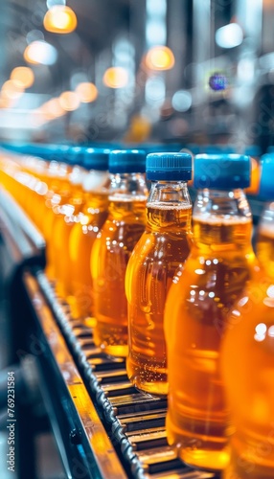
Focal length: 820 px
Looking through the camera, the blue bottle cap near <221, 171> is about 51 cm away.
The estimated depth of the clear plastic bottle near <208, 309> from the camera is 52 cm.
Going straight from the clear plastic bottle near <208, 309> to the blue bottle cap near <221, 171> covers 9 cm.
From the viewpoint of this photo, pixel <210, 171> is 52 cm away.
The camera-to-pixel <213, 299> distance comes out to 52 cm.
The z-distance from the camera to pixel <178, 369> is 55 cm.
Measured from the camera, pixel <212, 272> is 53 cm away.
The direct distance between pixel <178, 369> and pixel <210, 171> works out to 13 cm.
